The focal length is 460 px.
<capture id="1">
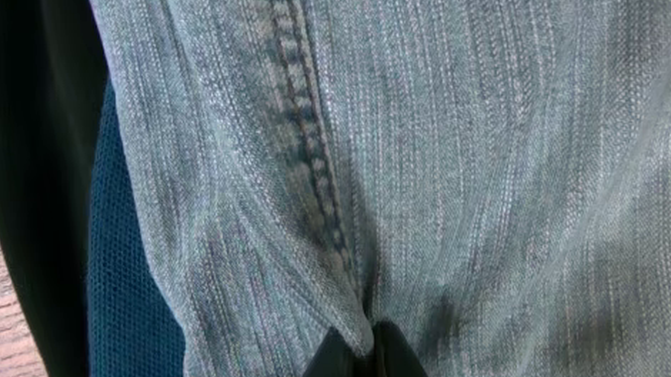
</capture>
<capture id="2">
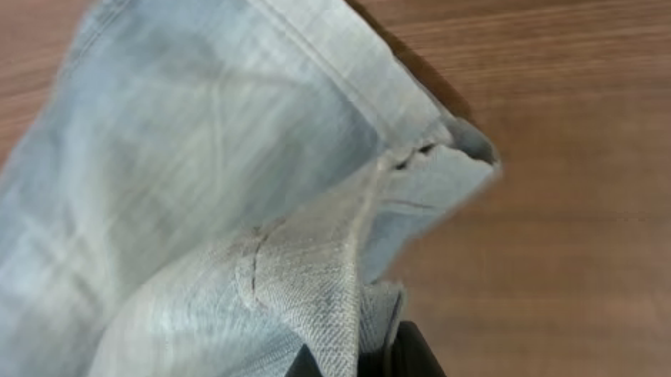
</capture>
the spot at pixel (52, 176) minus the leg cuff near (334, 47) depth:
8.9 cm
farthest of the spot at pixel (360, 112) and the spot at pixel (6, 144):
The spot at pixel (6, 144)
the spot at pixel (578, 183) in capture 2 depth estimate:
20.8 cm
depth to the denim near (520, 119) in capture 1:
9.4 cm
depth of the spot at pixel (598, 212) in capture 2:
20.7 cm
